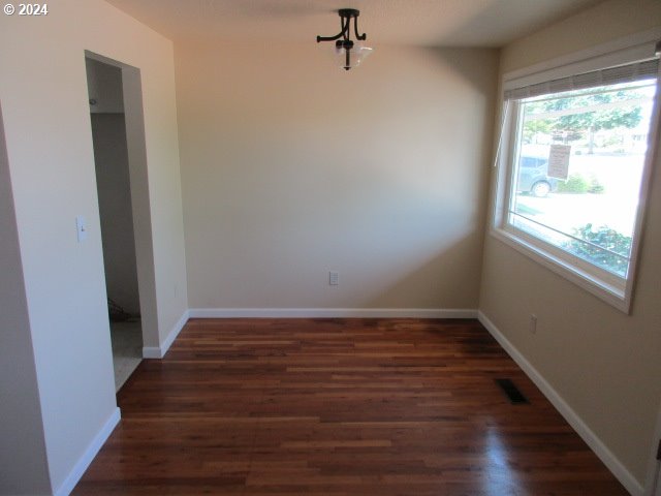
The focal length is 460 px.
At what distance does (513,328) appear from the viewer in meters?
3.53

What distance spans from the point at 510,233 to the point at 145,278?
2.87 meters

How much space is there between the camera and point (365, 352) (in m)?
3.59

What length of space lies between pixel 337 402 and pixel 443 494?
91 cm

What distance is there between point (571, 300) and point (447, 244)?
1.50m

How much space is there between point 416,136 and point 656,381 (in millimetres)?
2525

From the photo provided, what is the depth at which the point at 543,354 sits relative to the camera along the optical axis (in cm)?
305

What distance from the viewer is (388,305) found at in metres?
4.27

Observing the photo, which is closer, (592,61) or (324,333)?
(592,61)

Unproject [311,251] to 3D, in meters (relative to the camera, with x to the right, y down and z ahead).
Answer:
(-0.17, 0.03, 4.12)

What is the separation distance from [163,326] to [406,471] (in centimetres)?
215

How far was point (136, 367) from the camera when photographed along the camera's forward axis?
3.32m

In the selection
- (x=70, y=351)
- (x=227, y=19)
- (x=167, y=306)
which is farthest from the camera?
(x=167, y=306)

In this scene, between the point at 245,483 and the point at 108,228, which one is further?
the point at 108,228

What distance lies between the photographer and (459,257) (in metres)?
4.17

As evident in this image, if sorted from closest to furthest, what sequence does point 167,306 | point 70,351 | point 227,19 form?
point 70,351, point 227,19, point 167,306

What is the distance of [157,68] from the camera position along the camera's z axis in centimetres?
336

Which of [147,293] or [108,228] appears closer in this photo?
[147,293]

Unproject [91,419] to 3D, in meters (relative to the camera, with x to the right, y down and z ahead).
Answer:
(-1.24, 0.88, 2.38)

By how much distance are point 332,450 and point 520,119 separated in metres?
2.79

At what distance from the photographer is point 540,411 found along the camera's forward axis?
2.81m

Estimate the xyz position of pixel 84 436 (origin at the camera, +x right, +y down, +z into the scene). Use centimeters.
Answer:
(-123, 94, 230)

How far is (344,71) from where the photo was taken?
3.78m
